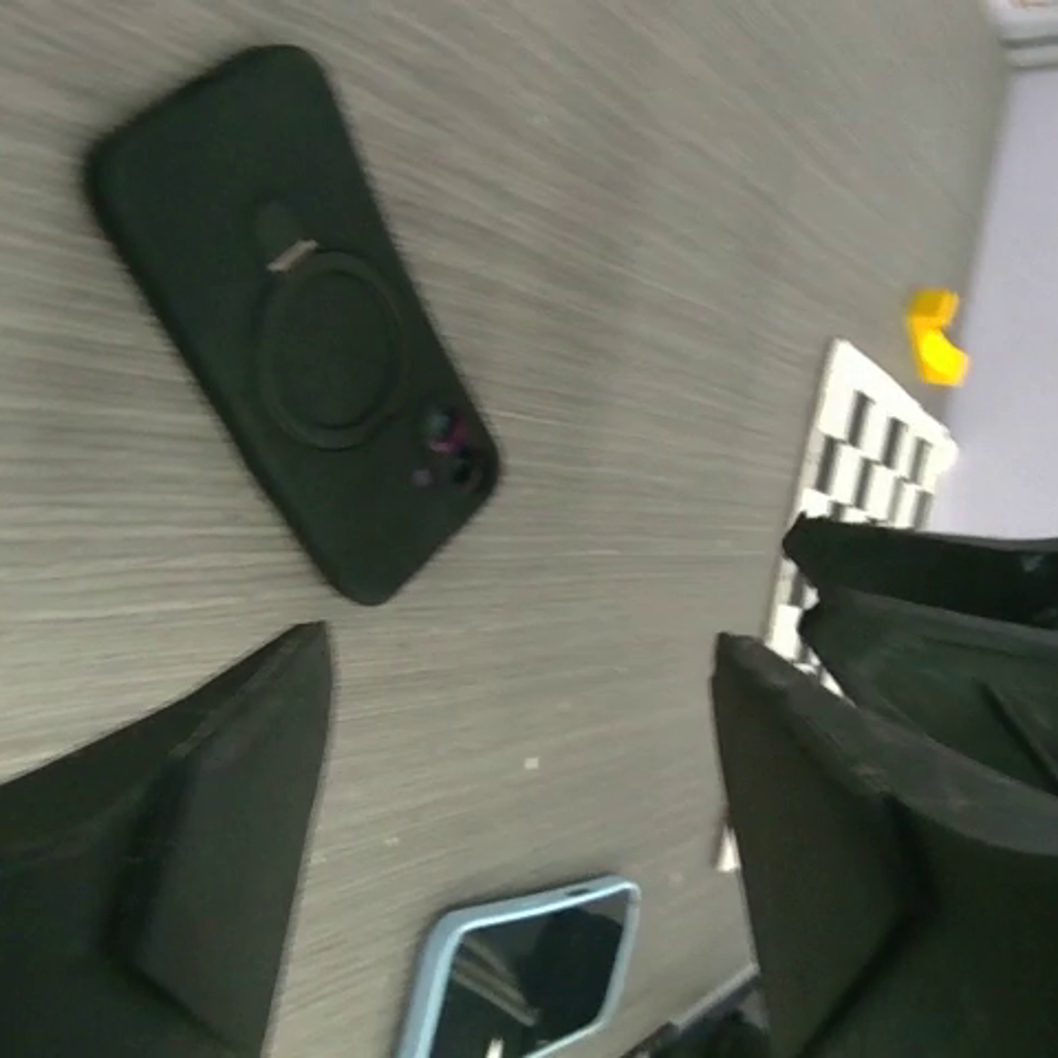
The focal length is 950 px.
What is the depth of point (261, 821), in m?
0.111
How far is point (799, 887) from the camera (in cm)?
10.1
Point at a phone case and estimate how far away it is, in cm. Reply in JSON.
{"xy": [228, 181], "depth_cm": 23.6}
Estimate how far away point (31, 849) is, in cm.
6.3
